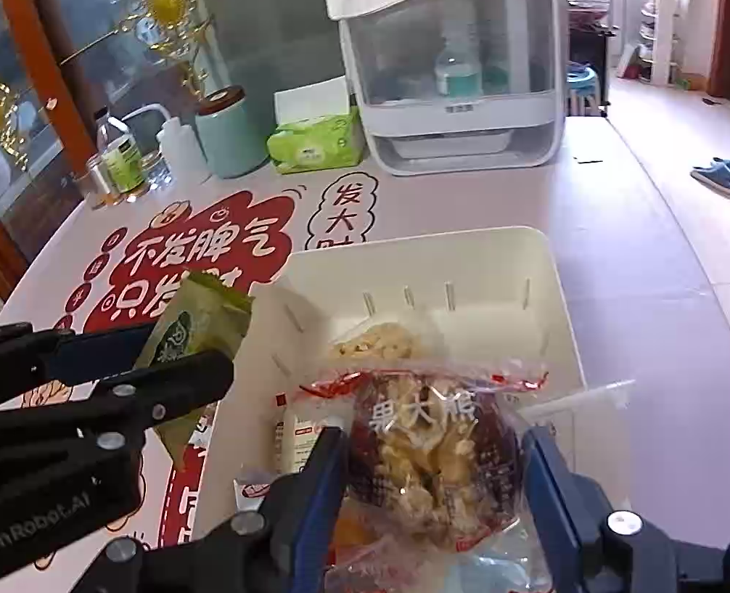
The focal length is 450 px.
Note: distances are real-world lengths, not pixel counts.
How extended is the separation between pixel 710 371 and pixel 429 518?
0.341 meters

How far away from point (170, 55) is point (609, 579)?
0.873m

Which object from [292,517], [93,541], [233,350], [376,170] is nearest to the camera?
[292,517]

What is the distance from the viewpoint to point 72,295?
0.615 meters

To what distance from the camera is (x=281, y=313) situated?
1.312ft

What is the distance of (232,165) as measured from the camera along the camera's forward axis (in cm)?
69.4

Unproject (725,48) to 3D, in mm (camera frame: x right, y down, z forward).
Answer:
(2206, -1678, 1808)

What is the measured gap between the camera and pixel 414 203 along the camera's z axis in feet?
1.766

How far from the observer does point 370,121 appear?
20.50 inches

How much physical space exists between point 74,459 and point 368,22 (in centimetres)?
49.6

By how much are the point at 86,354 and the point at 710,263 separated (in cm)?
167.3

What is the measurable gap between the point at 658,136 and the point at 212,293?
7.772ft

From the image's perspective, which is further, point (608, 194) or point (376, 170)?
point (376, 170)

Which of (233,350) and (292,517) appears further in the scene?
(233,350)

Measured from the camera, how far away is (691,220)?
1.356 m

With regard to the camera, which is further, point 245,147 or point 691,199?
point 691,199

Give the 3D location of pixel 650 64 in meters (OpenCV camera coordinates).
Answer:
(1.822, -1.607, 2.219)

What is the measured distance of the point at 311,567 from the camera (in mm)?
75

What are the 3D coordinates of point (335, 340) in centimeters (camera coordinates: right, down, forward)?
(-2.8, 4.1, 41.1)

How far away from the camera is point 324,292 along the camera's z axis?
404 millimetres

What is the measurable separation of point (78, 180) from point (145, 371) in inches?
35.56

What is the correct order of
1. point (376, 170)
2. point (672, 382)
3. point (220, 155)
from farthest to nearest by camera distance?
1. point (220, 155)
2. point (376, 170)
3. point (672, 382)

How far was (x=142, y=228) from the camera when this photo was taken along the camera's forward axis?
2.249ft
